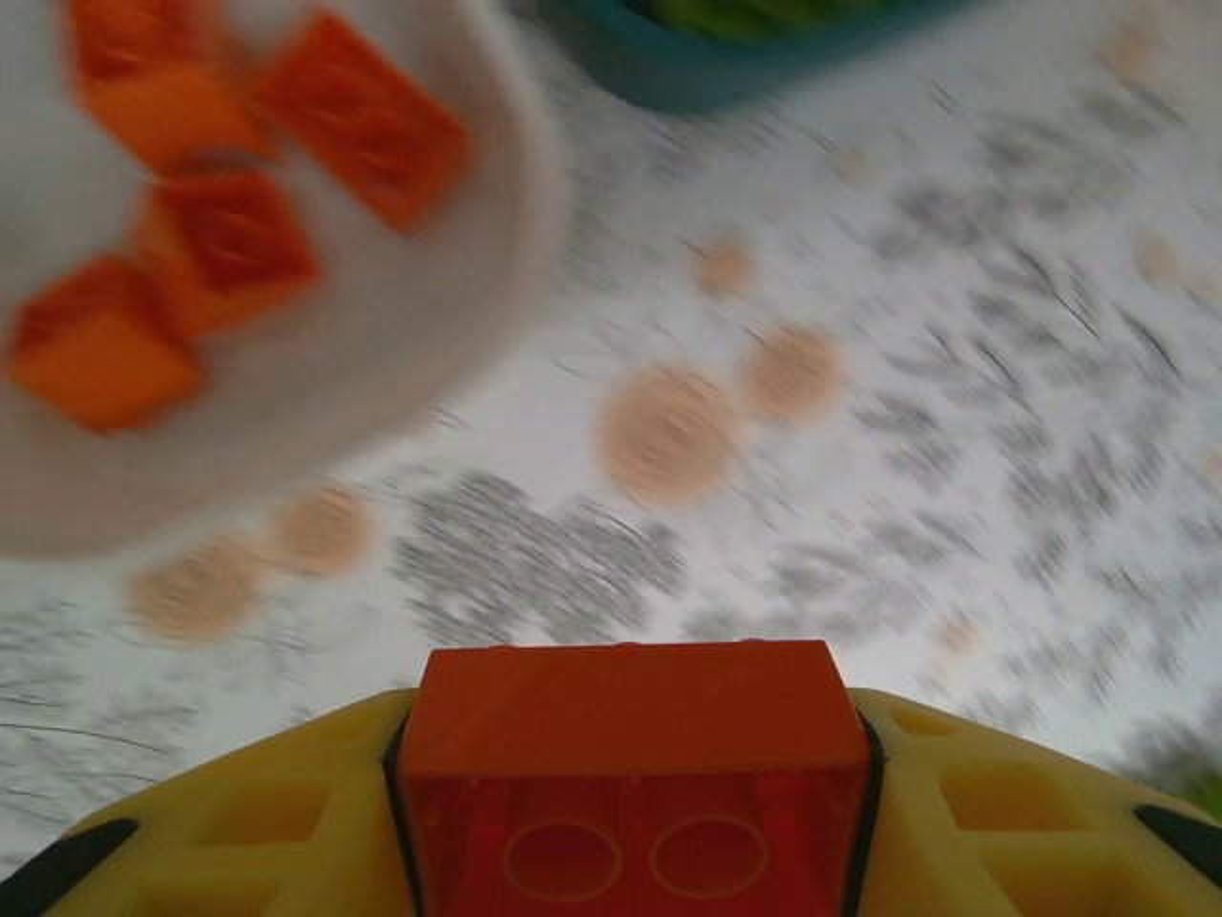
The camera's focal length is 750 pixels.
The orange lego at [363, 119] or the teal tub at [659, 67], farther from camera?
Farther: the orange lego
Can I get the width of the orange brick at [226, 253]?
4 cm wide.
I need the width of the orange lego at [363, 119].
Looks like 3 cm.
